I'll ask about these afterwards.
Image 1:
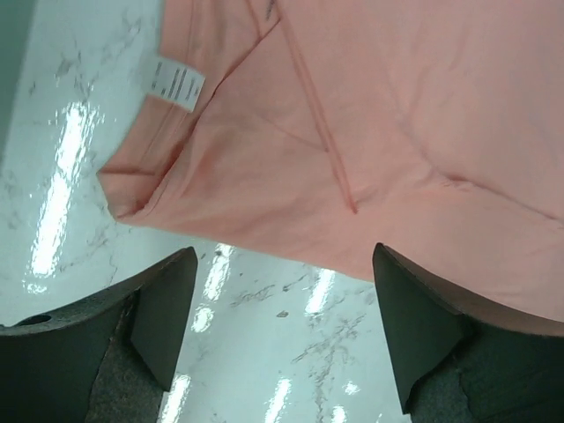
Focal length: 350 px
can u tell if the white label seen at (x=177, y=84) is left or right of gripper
left
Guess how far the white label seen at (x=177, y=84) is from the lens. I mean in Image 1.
8.9 inches
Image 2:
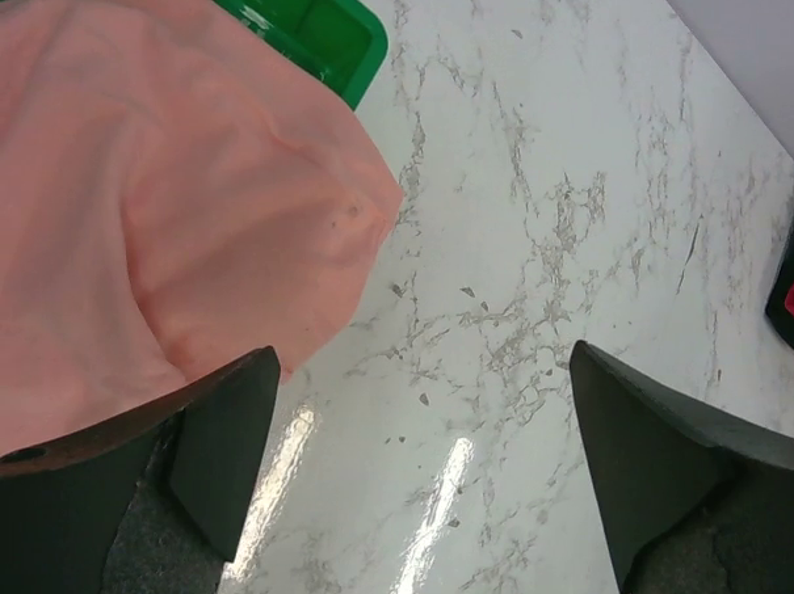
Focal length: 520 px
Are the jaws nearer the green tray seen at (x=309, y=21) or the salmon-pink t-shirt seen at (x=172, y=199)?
the salmon-pink t-shirt
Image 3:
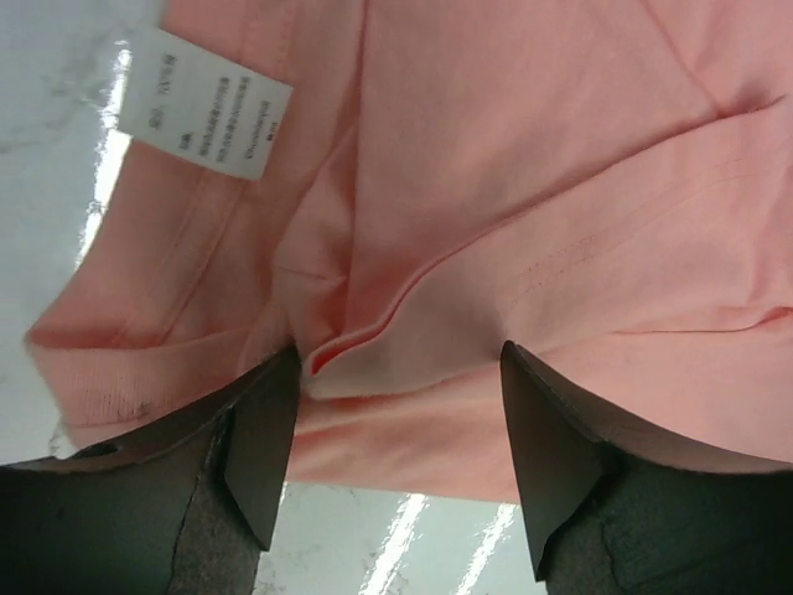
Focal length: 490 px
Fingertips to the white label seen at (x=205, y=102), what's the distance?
3.5 inches
